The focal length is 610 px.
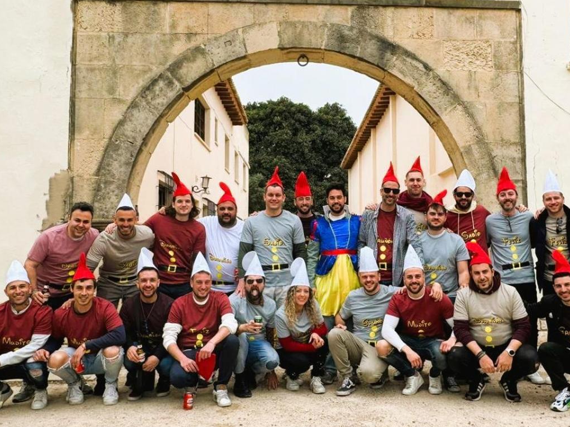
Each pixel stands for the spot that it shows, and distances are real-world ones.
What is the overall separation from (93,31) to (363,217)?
3725mm

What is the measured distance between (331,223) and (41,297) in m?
2.29

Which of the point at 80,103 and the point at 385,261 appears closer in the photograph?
the point at 385,261

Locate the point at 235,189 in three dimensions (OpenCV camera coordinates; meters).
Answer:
(-1.61, -0.82, 20.43)

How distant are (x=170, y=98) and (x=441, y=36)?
10.1ft

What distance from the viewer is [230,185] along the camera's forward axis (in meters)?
19.4

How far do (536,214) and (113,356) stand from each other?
3512 mm

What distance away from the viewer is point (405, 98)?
6.94 meters

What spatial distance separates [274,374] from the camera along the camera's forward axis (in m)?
5.03

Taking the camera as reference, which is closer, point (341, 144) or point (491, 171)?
point (491, 171)

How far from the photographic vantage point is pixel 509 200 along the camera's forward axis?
486 cm

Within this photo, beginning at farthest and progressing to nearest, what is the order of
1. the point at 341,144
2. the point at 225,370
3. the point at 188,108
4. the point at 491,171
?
1. the point at 341,144
2. the point at 188,108
3. the point at 491,171
4. the point at 225,370

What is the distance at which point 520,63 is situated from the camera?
6.65 meters

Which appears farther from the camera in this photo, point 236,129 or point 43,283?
point 236,129

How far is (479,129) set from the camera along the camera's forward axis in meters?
6.58

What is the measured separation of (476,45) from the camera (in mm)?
6680

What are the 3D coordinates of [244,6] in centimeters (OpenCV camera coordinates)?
(-44, -230, 679)

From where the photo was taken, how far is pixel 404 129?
13216 millimetres

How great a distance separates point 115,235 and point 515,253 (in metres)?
3.23

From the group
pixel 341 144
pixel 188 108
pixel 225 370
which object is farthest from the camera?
pixel 341 144

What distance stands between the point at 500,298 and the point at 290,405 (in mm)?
1699

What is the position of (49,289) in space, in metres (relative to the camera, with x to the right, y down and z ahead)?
(-1.82, 0.59, 4.93)

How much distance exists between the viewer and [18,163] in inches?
261
